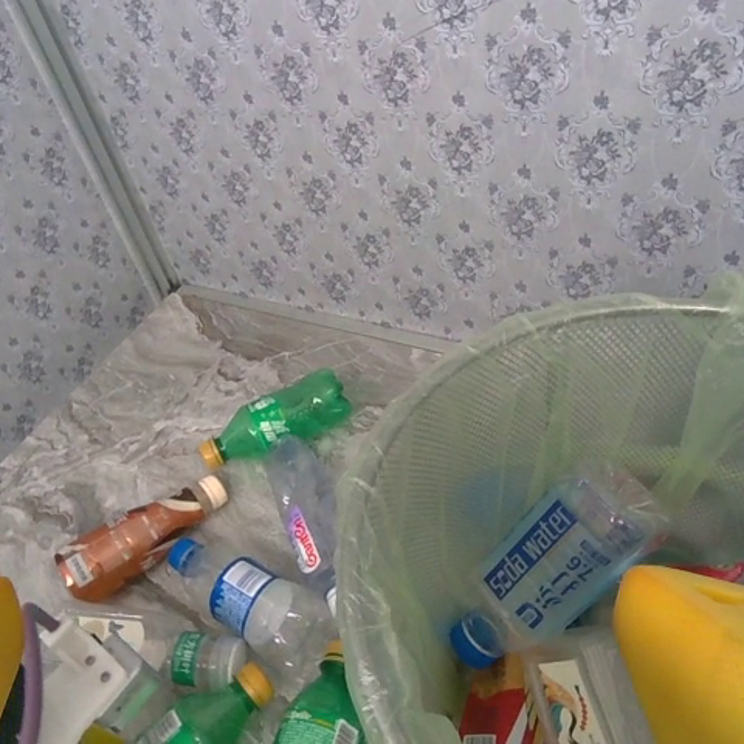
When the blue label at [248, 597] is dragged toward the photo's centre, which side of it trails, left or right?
Left.
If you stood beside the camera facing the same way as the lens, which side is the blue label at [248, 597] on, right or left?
Left.
